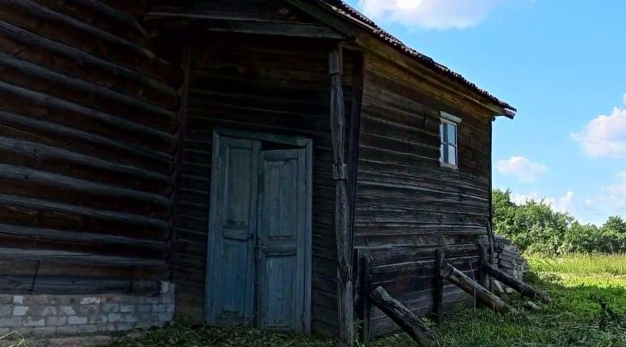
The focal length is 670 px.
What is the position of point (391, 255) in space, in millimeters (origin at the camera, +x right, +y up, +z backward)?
(1082, -1123, -9119)

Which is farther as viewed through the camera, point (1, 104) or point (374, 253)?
point (374, 253)

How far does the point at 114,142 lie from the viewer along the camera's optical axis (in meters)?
7.95

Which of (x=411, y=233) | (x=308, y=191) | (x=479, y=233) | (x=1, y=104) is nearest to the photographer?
(x=1, y=104)

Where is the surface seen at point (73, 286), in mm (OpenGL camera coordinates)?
(-2585, -1219, -7628)

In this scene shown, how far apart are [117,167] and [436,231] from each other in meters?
5.16

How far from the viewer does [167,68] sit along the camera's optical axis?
28.3 ft

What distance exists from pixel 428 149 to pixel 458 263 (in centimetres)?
236

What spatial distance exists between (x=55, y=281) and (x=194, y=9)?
3401mm

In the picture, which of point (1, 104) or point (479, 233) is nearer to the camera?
point (1, 104)

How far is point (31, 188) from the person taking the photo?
7.20 metres

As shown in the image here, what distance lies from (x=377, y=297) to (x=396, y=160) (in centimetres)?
218

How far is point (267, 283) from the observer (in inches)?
329

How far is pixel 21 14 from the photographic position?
697 cm

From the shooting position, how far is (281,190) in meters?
8.42

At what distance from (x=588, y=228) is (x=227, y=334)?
1320 inches

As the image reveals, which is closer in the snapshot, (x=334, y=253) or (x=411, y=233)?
(x=334, y=253)

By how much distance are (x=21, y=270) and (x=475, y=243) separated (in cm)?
808

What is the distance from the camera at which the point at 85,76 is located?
25.0 feet

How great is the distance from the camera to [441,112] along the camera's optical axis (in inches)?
440

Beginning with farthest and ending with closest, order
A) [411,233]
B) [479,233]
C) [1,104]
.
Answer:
[479,233] → [411,233] → [1,104]

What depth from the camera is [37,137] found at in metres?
7.22

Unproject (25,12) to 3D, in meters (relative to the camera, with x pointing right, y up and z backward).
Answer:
(-2.87, 1.62, -6.99)
